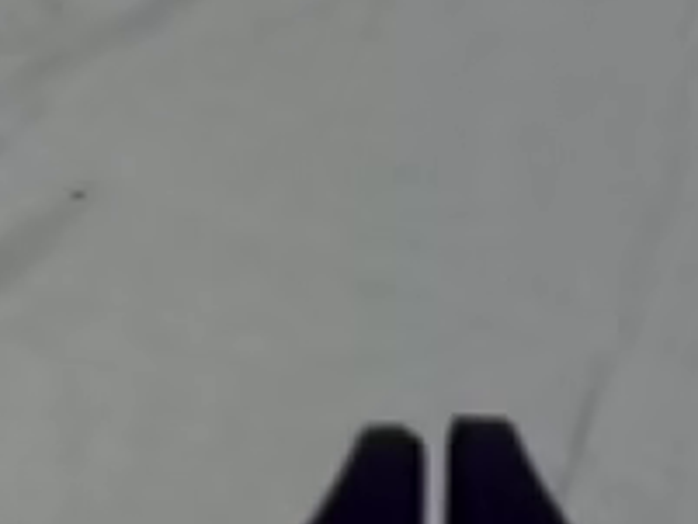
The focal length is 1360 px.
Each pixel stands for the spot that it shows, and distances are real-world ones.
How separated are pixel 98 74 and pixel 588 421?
16.0 centimetres

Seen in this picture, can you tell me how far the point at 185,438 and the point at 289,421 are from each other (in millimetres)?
24

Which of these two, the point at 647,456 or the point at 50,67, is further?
the point at 50,67

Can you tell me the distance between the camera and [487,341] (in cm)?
32.4

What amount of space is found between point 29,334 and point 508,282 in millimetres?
118

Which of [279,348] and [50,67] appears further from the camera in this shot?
[50,67]

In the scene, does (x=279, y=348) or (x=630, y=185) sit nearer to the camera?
(x=279, y=348)

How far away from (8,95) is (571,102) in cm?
15.7

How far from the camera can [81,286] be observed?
1.041 feet

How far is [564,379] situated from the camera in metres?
0.32

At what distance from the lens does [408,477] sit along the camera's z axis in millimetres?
105

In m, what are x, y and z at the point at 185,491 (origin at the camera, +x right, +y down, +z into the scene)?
(-0.035, 0.049, 0.287)

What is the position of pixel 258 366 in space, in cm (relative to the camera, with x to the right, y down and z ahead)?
(-2.1, 2.4, 31.2)

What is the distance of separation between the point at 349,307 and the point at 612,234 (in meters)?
0.08

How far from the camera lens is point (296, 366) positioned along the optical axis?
31.3 centimetres

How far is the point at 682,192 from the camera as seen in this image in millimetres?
363

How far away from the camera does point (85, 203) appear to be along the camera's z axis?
33.3 centimetres

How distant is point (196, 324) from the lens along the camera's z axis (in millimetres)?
316

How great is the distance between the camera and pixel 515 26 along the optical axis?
400 millimetres

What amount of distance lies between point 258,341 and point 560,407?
0.238 ft

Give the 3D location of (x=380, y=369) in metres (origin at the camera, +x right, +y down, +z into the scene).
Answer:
(0.007, 0.025, 0.315)
